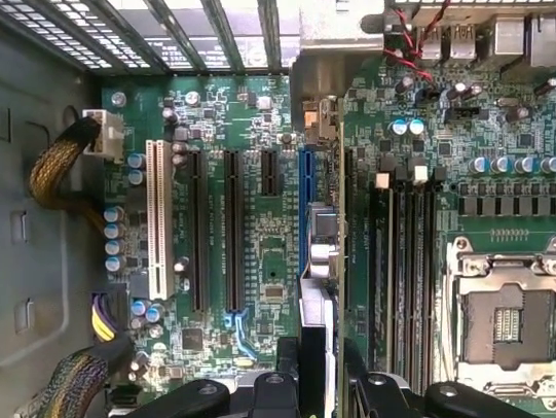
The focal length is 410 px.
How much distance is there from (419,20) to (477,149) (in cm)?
7.6

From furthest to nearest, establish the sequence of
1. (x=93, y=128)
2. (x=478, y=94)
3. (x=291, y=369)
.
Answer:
(x=478, y=94) → (x=93, y=128) → (x=291, y=369)

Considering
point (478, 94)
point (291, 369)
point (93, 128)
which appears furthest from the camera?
point (478, 94)

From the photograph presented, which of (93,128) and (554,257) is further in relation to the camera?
(554,257)

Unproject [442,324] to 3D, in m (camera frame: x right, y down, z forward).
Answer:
(0.093, 0.066, 0.225)

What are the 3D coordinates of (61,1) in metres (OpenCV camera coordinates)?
(-0.076, -0.073, 0.146)

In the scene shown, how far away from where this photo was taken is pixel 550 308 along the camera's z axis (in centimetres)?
22.3

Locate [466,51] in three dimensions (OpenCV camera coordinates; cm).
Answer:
(9.6, -8.0, 20.7)

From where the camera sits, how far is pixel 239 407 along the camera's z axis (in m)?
0.105

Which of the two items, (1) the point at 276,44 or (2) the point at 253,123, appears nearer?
(1) the point at 276,44

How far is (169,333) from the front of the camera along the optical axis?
0.233 m

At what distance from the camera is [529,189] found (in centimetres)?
22.3

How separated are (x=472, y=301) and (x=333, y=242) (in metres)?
0.118

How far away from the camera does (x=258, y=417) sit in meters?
0.088

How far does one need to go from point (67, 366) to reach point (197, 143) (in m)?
0.126

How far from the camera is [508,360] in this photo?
0.225m

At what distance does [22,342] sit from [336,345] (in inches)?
5.31

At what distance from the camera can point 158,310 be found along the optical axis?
0.741 ft

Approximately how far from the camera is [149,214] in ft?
0.718

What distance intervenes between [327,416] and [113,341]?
0.099m

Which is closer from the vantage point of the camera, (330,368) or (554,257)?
(330,368)

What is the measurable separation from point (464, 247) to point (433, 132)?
6.7cm

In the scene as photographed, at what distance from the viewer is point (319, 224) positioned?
160 mm
